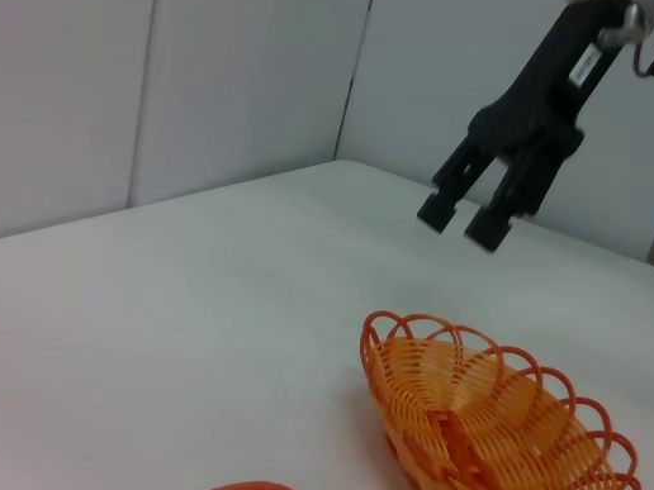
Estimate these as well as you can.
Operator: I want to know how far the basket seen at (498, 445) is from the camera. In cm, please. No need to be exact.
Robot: 39
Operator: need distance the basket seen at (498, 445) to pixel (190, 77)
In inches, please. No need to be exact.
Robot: 16
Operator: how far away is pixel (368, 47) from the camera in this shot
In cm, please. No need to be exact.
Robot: 91
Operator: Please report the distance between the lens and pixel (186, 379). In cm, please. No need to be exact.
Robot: 41
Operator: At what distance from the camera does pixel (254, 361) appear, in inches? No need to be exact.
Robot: 18
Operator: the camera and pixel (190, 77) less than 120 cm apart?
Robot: yes
